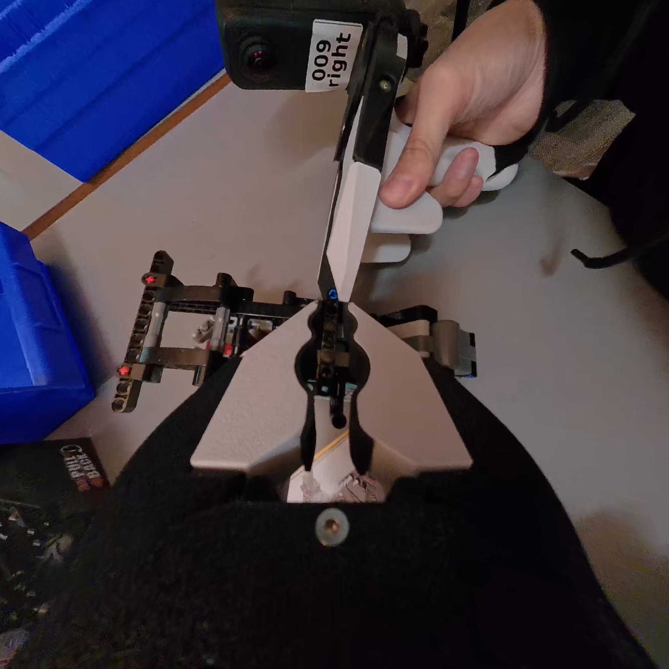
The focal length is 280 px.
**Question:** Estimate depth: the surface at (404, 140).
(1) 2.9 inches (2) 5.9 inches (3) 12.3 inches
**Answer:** (2)

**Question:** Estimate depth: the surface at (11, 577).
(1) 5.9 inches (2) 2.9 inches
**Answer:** (1)

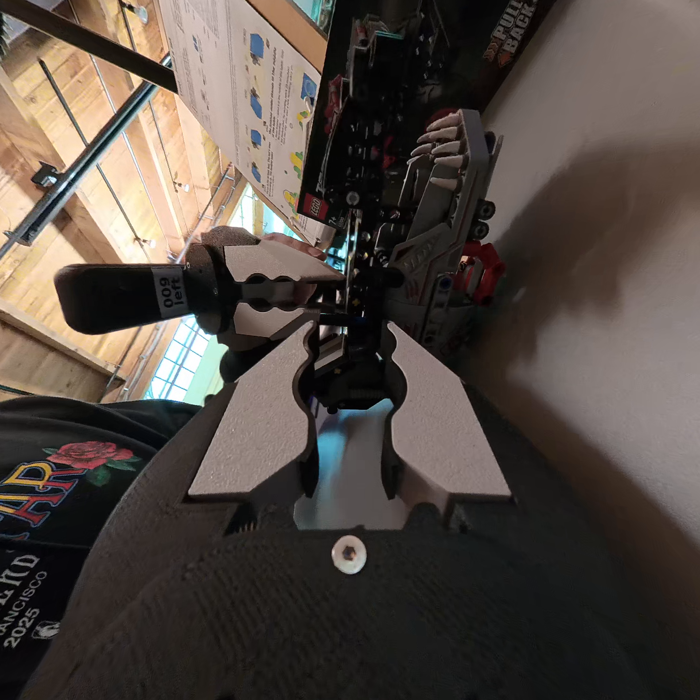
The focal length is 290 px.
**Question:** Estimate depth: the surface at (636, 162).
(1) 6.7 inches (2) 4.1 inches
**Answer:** (2)

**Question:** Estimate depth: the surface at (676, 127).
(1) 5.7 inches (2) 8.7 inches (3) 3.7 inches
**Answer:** (3)

